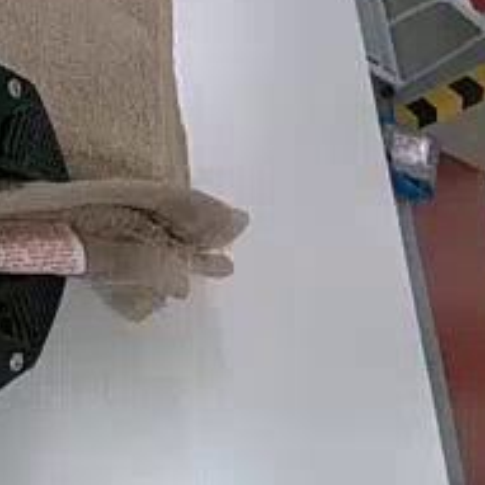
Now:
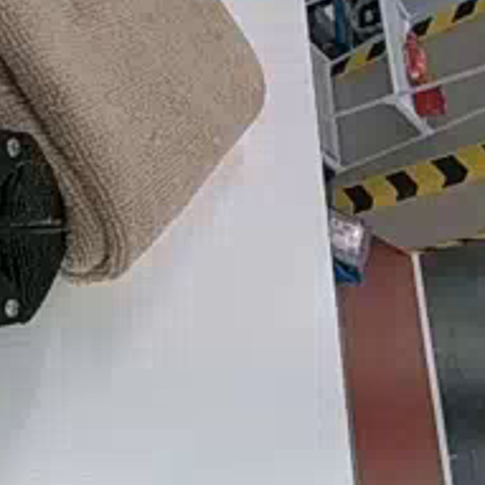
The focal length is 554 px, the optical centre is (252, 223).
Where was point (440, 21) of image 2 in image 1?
out of view
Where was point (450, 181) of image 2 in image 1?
out of view
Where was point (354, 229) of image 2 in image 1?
[419, 143]
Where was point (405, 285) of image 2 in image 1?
[482, 203]
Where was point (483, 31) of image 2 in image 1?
out of view
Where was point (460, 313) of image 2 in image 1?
out of view
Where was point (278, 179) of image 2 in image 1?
out of view
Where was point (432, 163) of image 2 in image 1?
out of view
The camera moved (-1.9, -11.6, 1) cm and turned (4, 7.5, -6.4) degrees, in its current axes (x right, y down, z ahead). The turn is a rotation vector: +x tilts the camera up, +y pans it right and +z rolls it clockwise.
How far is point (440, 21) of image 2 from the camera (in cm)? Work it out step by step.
Same point in image 1: out of view, so can't triangulate
Depth by eye ~ 219.8 cm
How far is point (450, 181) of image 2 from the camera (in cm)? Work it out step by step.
Same point in image 1: out of view, so can't triangulate
Depth by eye ~ 204.6 cm
